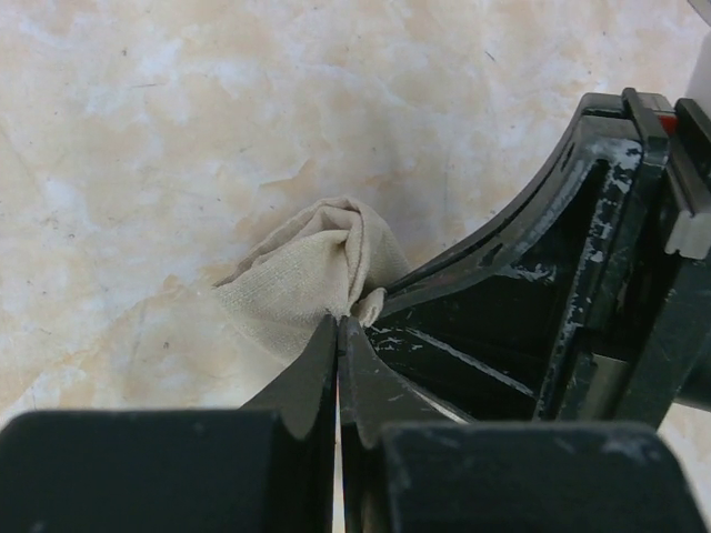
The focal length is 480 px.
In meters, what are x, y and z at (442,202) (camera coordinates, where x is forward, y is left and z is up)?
(0.241, -0.043, 0.032)

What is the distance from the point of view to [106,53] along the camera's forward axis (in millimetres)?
196

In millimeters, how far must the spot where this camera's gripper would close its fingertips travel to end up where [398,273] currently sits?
37

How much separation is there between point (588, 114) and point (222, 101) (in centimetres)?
14.8

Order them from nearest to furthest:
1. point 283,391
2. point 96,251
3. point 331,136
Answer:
point 283,391 < point 96,251 < point 331,136

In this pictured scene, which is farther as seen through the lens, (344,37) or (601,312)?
(344,37)

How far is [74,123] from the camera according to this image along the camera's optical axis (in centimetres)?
19.0

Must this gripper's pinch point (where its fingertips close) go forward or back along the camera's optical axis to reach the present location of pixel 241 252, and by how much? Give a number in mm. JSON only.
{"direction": "forward", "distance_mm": 58}

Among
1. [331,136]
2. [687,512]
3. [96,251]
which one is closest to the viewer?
[687,512]

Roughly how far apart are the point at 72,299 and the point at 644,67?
0.34m

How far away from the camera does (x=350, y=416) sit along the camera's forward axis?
76 mm

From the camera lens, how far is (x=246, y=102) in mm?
213

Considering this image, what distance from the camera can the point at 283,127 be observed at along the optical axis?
0.715 feet

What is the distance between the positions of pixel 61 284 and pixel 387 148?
154mm

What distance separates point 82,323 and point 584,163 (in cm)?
18.2

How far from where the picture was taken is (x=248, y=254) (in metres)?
0.20

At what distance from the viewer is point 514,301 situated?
0.14 meters

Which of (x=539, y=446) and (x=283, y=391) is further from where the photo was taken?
(x=283, y=391)

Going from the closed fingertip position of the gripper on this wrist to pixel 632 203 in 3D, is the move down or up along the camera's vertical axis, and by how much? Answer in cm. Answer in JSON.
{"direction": "up", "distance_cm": 3.3}

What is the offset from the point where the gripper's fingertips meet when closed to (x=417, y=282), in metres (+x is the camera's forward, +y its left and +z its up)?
(0.015, -0.026, 0.014)

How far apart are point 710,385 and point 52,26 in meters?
0.26

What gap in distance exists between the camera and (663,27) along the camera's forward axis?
30.2 cm

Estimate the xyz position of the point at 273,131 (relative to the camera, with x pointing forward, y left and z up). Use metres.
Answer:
(0.216, 0.037, 0.061)

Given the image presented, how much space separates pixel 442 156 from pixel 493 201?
3.6 centimetres

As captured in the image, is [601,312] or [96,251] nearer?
[601,312]

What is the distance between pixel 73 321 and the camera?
0.18m

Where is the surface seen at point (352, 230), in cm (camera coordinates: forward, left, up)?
(16.5, 0.1, 1.2)
